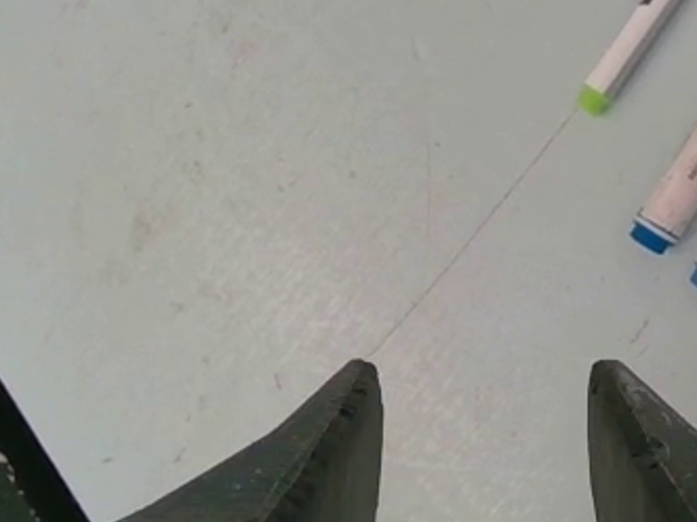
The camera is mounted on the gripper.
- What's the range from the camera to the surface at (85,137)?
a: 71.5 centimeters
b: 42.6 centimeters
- b: 42.6 centimeters
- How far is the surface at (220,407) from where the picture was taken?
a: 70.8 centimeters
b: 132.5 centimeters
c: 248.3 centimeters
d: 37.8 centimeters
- d: 37.8 centimeters
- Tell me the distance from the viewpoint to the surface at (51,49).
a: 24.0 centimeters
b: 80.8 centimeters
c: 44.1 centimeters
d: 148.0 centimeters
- c: 44.1 centimeters
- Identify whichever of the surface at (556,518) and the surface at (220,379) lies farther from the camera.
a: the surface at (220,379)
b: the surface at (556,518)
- a: the surface at (220,379)
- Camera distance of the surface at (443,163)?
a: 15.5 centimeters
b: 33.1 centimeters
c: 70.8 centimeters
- b: 33.1 centimeters
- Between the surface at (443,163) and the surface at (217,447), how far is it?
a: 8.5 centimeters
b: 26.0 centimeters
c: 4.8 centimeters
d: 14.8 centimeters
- d: 14.8 centimeters
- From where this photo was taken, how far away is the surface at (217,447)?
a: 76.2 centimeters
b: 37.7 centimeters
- b: 37.7 centimeters
